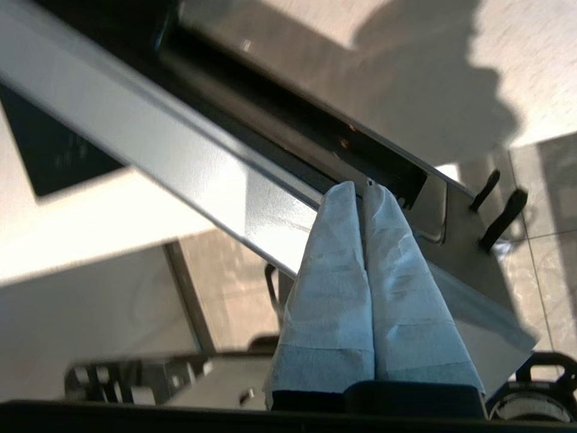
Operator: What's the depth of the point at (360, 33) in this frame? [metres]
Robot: 0.363m.
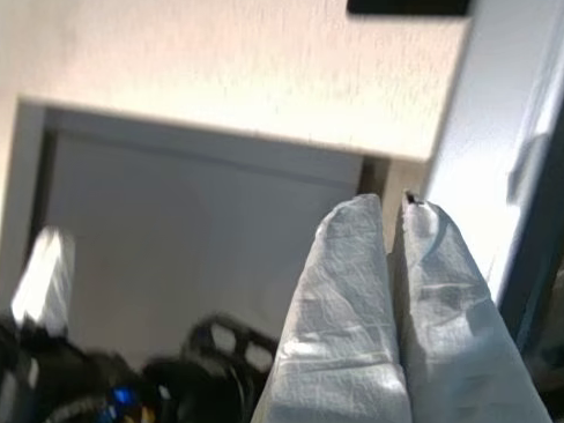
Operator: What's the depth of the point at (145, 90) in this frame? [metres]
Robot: 0.752m.
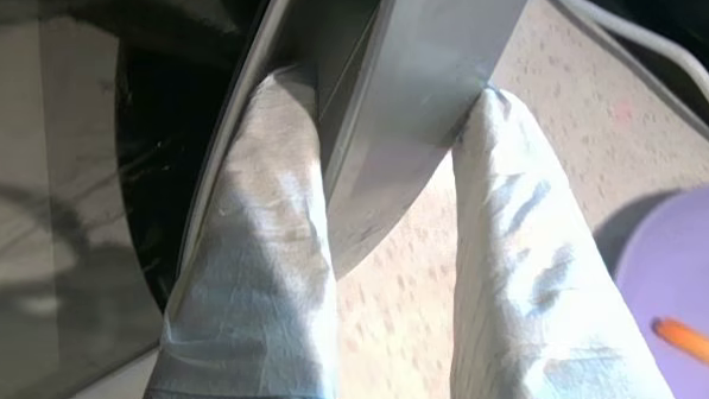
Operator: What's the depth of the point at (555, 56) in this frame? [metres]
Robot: 0.420m.
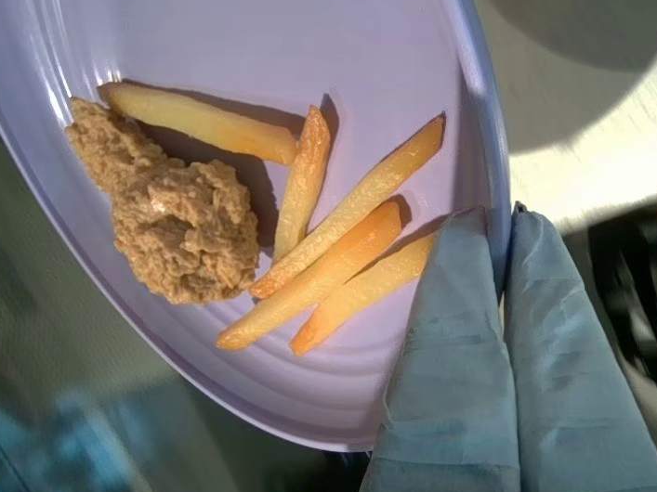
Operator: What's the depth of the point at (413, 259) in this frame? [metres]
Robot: 0.153m.
